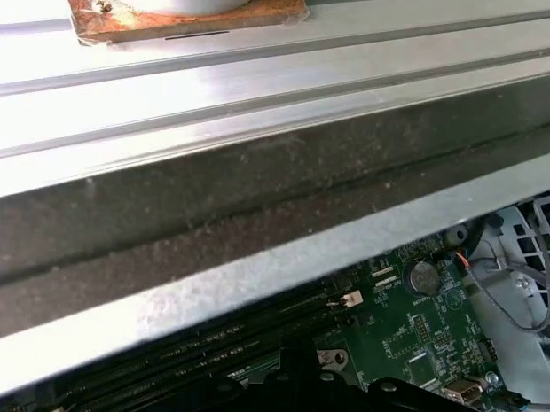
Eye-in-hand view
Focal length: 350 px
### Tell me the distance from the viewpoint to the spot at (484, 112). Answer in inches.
About 2.1 in from the camera.

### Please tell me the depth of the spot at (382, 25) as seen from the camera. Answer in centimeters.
28.0 cm from the camera.

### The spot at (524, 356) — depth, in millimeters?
234 mm or so.

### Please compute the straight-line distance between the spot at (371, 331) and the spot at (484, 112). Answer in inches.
About 6.6 in, straight-line.

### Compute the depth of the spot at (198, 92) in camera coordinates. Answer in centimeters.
It's about 22.9 cm away.

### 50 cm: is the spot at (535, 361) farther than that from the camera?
no

